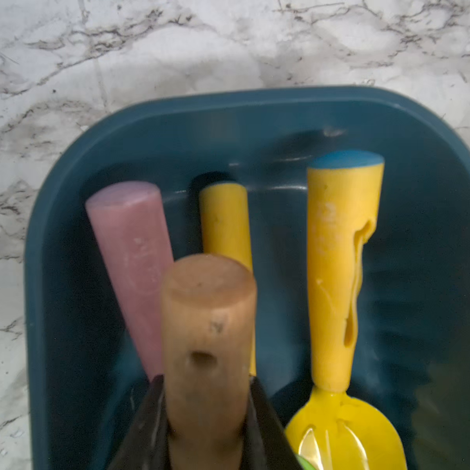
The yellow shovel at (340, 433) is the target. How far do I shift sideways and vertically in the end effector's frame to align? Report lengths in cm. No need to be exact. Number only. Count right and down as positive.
[7, 5]
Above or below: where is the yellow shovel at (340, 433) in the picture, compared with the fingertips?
below
